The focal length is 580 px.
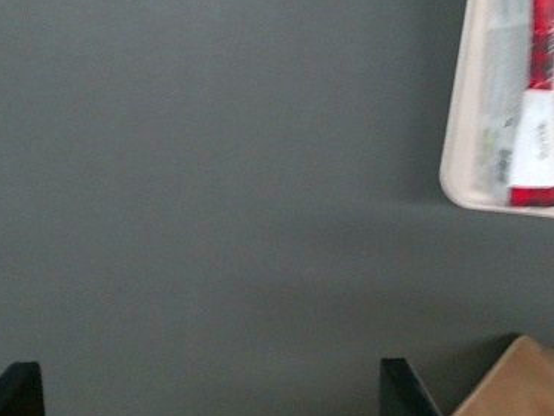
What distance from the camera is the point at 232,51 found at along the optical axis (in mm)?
522

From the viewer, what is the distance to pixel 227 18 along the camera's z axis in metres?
0.515

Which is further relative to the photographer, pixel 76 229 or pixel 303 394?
pixel 303 394

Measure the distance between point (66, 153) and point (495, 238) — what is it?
1.378 feet

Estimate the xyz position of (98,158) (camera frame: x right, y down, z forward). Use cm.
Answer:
(-17.3, -4.8, 54.9)

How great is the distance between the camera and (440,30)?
514 millimetres

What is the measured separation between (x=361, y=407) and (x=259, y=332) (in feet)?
0.435

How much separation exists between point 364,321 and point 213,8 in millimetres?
334

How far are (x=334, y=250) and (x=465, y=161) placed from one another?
0.147 metres

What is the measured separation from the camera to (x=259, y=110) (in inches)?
21.03

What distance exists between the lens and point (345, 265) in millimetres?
568

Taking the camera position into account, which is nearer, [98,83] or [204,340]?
[98,83]

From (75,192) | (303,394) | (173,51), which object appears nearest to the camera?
(173,51)

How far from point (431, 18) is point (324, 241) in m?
0.227

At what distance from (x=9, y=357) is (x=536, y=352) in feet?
1.720

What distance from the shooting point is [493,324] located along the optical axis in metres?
0.579

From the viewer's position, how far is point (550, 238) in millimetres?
557

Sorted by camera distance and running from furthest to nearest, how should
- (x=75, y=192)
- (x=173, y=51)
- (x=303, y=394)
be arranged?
(x=303, y=394) > (x=75, y=192) > (x=173, y=51)

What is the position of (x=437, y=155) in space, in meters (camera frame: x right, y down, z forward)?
(0.148, -0.050, 0.541)

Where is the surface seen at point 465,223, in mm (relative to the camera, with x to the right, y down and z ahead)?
(178, 14, 556)

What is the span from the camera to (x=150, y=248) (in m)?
0.569

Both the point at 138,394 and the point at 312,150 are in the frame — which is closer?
the point at 312,150

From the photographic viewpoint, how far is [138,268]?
57.4cm
